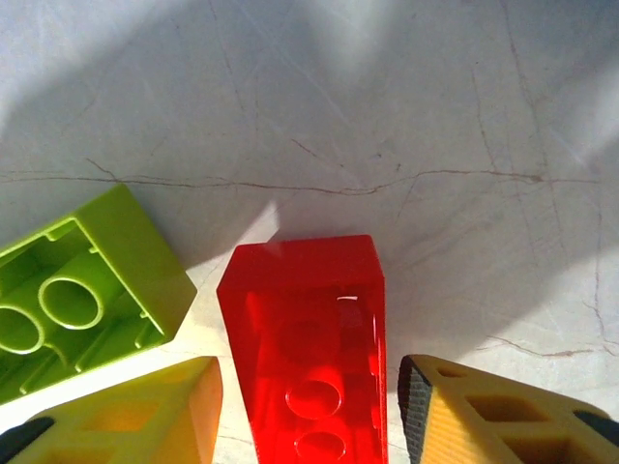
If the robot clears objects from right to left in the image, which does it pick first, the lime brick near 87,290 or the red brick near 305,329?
the red brick
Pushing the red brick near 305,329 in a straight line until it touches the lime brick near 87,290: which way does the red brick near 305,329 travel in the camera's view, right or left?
left
